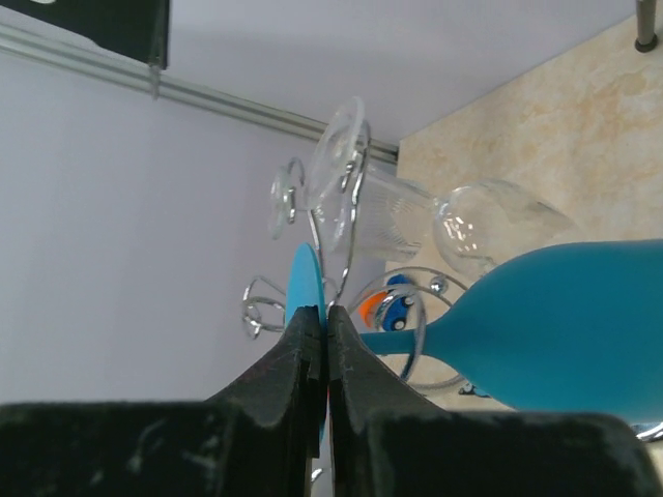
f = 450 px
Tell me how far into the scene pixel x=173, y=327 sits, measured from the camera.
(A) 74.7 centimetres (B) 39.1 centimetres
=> A
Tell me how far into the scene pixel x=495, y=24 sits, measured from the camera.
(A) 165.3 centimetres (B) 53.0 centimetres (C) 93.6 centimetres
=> B
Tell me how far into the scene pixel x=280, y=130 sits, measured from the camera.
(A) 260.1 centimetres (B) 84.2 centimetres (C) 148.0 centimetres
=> B
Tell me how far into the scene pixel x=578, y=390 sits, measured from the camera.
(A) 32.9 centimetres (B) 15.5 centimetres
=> B
